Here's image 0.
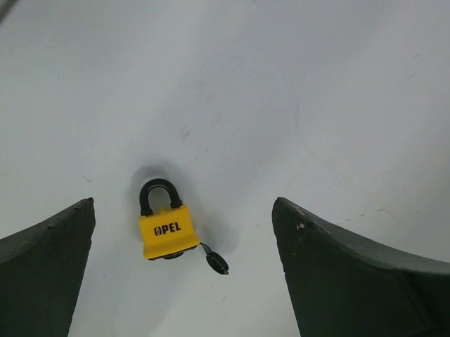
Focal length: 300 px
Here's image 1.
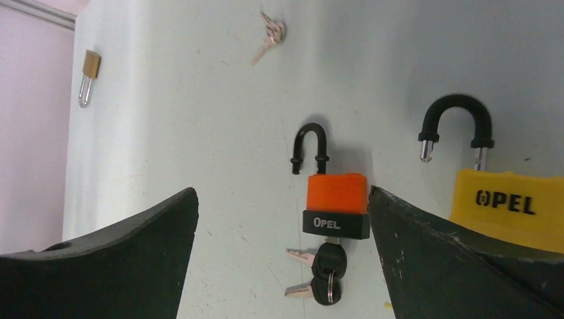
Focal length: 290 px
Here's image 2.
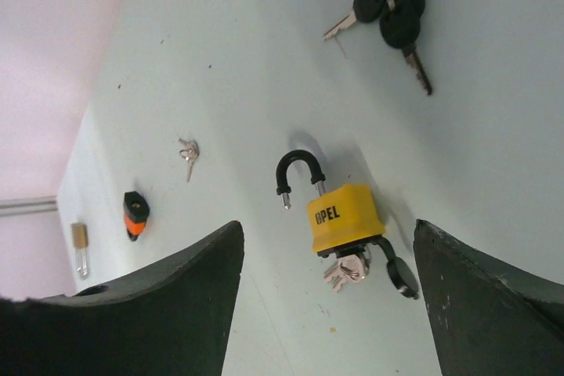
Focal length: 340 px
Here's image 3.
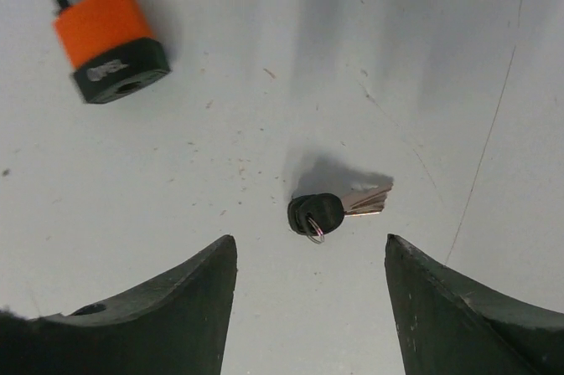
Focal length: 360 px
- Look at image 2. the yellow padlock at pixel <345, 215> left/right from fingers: 1 centimeter to the right
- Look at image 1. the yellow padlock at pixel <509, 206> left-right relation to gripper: right
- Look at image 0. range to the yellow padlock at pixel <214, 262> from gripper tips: 14 centimeters
